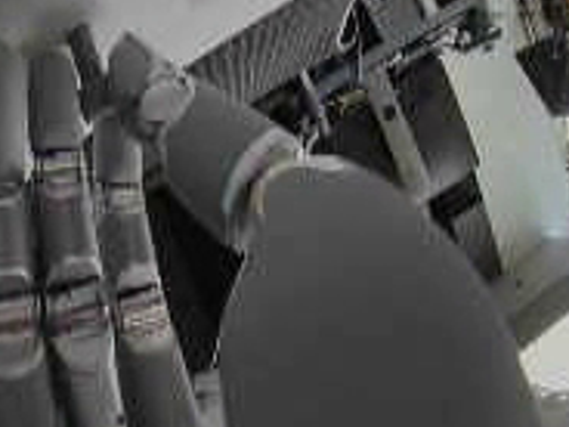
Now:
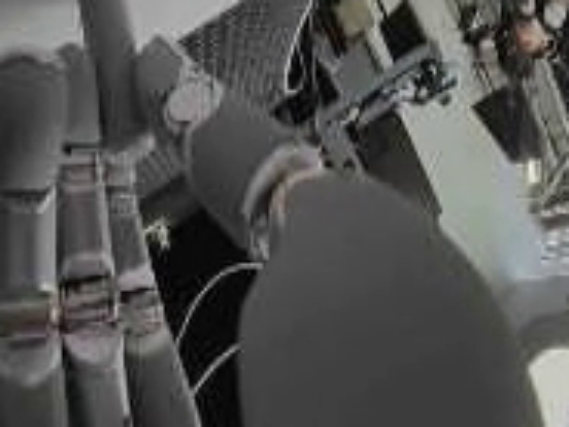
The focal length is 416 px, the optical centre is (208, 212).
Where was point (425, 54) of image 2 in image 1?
[470, 3]
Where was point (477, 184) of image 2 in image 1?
[516, 135]
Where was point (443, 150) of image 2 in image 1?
[484, 98]
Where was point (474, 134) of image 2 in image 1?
[516, 84]
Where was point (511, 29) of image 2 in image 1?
out of view
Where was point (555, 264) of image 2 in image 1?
out of view
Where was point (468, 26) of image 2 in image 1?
out of view
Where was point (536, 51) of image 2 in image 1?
out of view
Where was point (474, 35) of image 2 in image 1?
out of view
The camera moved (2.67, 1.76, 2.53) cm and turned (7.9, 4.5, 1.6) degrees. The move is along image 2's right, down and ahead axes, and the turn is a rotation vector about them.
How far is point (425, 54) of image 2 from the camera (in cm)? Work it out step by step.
In image 1: (470, 3)
Lens distortion: too large to triangulate
Depth: about 117.4 cm
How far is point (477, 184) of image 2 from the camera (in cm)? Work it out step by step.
In image 1: (516, 135)
Lens distortion: too large to triangulate
Depth: about 315.8 cm
